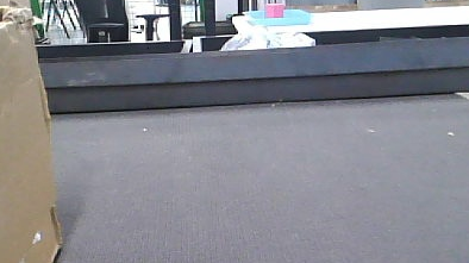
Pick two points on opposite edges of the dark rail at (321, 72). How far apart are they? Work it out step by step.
Physical span ≈ 8.4 cm
Endpoints: (320, 46), (323, 99)
Apparent span = √((323 - 320)² + (99 - 46)²) = 53 px
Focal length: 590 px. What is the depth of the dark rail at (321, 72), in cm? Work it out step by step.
Distance = focal length × physical span / apparent span = 590 × 8.4 / 53 = 93.5 cm
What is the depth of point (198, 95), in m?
0.948
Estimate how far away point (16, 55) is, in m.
0.395
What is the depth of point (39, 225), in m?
0.447
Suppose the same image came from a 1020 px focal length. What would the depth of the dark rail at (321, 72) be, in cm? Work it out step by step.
Distance = focal length × physical span / apparent span = 1020 × 8.4 / 53 = 161.7 cm
